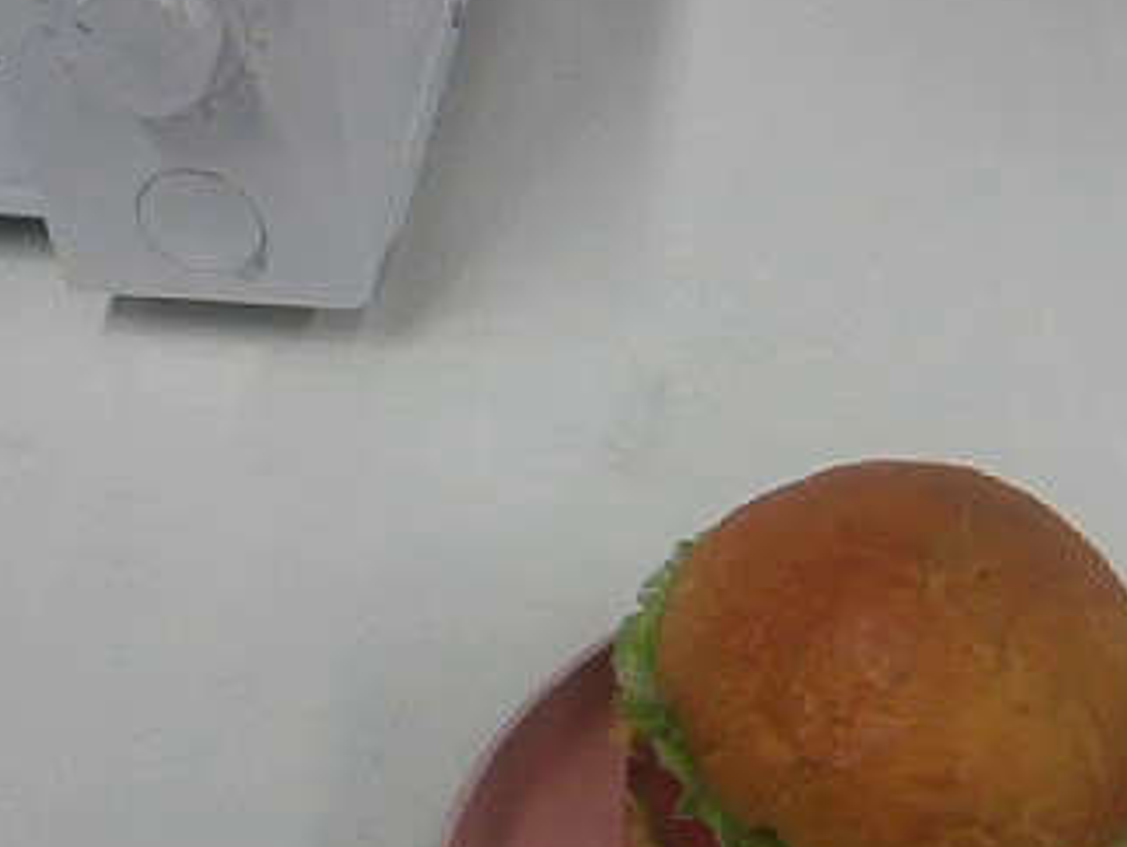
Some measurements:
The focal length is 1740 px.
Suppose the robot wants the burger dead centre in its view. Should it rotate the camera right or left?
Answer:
right
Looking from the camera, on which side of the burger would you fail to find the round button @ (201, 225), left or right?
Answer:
right
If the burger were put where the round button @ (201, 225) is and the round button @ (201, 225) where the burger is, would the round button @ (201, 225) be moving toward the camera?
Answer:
yes
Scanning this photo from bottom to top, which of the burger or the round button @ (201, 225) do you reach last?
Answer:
the round button
